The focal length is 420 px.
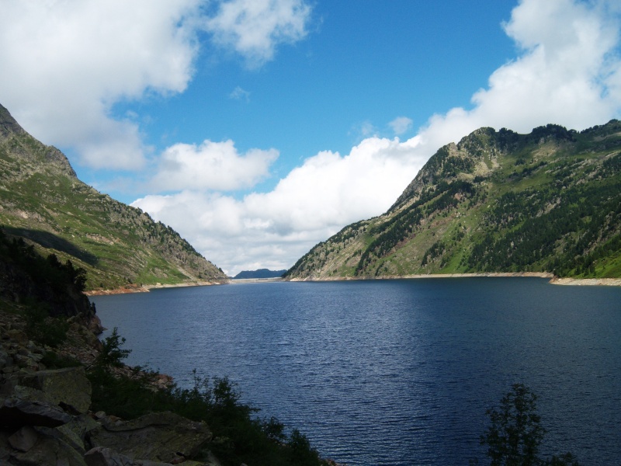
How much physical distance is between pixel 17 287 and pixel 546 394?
8042 centimetres

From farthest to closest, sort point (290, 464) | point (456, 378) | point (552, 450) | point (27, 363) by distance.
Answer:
point (456, 378) > point (552, 450) > point (290, 464) > point (27, 363)

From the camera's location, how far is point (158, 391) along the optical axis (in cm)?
3778

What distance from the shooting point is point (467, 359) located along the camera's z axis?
72375 mm

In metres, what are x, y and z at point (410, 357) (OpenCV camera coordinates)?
(18.36, 22.93, 76.88)

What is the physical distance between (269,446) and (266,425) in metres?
7.21

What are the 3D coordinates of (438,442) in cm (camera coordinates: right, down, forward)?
(1294, 2106, 4206)

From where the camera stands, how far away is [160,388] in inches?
1671

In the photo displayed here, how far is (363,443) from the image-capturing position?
1695 inches

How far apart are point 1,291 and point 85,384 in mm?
52535

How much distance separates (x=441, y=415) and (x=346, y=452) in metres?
13.4

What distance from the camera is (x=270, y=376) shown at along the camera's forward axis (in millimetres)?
67938

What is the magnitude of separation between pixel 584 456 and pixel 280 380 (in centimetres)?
4027

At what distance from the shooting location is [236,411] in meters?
33.2

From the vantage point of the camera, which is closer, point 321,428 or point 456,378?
point 321,428

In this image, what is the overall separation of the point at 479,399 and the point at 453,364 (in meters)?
17.3

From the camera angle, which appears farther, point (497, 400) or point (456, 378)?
point (456, 378)

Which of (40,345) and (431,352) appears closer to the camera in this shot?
(40,345)

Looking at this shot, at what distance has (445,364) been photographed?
6956 centimetres

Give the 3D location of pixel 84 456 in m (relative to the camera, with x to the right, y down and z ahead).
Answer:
(-8.28, 8.20, 15.34)

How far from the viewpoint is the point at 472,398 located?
5284 cm

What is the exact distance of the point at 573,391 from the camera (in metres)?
53.1

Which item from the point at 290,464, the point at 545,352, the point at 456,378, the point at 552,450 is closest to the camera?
the point at 290,464
